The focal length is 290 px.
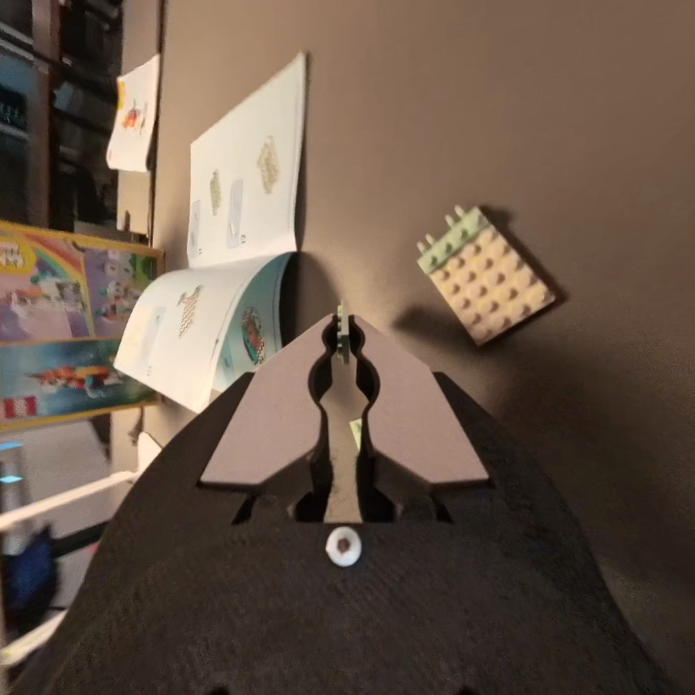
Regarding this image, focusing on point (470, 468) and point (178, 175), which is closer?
point (470, 468)

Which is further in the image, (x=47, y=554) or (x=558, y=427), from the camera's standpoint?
(x=47, y=554)

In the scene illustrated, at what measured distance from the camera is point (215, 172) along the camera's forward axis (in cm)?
26.8

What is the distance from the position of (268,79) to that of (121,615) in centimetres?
29.7

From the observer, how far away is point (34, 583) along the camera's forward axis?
3.311ft

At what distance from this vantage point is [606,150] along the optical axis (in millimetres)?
100

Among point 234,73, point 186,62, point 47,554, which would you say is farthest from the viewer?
point 47,554

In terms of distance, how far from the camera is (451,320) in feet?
0.45

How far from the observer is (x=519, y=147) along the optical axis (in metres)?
0.12

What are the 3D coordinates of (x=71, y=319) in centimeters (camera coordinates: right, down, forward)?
(-28.3, -2.8, 29.9)

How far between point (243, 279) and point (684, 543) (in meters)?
0.22

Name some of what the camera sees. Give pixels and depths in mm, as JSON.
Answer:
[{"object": "pale green plate", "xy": [344, 340], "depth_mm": 128}, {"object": "tan baseplate", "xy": [492, 286], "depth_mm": 122}]

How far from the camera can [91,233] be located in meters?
0.43

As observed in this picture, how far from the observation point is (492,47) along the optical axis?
122mm

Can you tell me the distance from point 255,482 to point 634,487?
0.402ft

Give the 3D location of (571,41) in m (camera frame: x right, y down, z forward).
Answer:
(0.081, -0.111, 0.106)

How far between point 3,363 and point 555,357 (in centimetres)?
42.8

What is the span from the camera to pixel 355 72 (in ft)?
0.55
